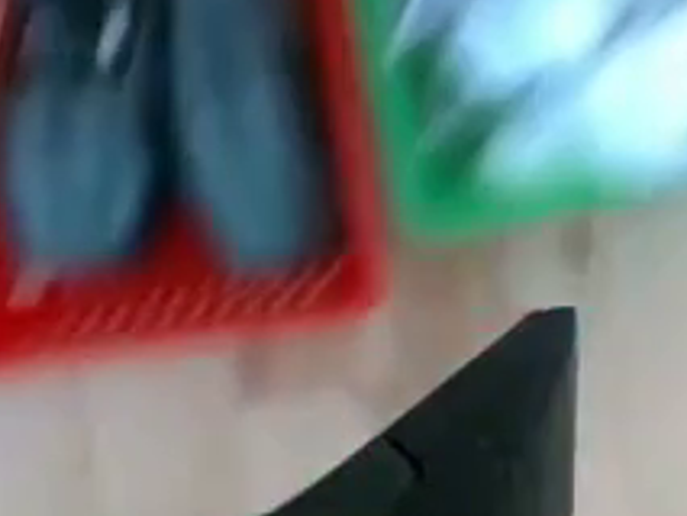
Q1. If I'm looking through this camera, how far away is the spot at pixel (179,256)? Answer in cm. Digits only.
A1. 28.9

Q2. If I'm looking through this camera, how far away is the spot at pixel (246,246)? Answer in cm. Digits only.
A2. 26.8

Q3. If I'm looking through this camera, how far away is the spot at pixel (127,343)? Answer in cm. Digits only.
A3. 26.2

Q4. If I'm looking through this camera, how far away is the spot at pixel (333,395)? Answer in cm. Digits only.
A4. 31.0

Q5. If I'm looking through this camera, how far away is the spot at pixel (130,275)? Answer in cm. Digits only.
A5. 28.7

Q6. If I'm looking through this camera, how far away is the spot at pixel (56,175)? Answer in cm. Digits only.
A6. 27.9

